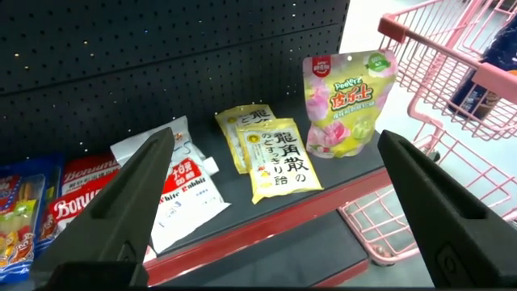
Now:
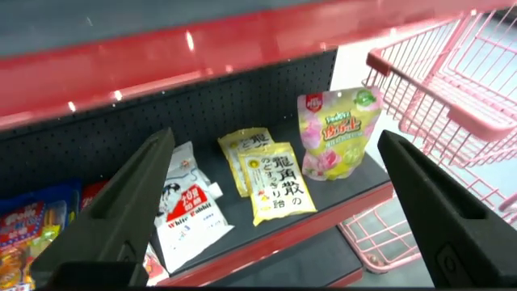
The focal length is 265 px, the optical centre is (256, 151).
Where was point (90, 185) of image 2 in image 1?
[75, 160]
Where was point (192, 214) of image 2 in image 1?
[184, 189]
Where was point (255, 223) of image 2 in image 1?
[254, 201]
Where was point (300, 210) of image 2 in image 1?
[304, 187]
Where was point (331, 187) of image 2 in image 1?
[338, 164]
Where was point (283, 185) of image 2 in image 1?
[286, 161]
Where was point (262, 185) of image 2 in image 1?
[263, 160]
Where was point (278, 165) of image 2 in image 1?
[280, 140]
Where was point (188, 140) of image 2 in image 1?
[183, 114]
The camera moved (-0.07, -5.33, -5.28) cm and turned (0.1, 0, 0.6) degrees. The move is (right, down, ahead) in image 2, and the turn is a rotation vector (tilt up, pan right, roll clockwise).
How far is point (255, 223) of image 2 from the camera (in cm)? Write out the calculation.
In image 1: (254, 201)
Lens distortion: small
With the camera's turn undone = (254, 201) rotated by (-0.1, 0, -0.6) degrees = (255, 201)
Shift in y = 201 - 223 = -22 px
Pixels from centre = 201 - 151 = 50 px
Depth = (focal length · move down - pixels from centre · move ahead) / shift = (265 · (-5.33) - 50 · (-5.28)) / (-22) = (-1412.45 - (-264)) / (-22) = -1148.45 / (-22) = 52.2 cm
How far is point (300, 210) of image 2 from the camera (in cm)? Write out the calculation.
In image 1: (304, 187)
Lens distortion: small
With the camera's turn undone = (304, 187) rotated by (-0.1, 0, -0.6) degrees = (304, 187)
Shift in y = 187 - 210 = -23 px
Pixels from centre = 187 - 151 = 36 px
Depth = (focal length · move down - pixels from centre · move ahead) / shift = (265 · (-5.33) - 36 · (-5.28)) / (-23) = (-1412.45 - (-190.08)) / (-23) = -1222.37 / (-23) = 53.1 cm
